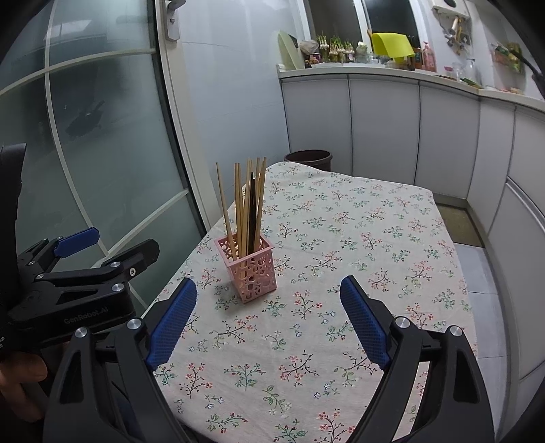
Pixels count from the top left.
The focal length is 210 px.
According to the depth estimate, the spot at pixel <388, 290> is 12.5 inches from the camera.
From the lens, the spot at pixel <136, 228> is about 14.5 inches away.
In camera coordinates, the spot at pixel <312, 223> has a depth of 20.5 inches.
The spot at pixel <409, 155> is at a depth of 37.0 inches.
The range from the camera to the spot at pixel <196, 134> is 18.3 inches.
